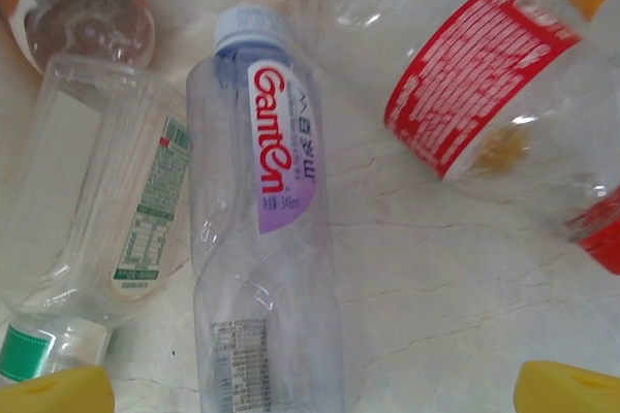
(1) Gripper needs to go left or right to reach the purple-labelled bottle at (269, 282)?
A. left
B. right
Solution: A
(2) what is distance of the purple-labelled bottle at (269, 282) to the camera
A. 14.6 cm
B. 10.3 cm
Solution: A
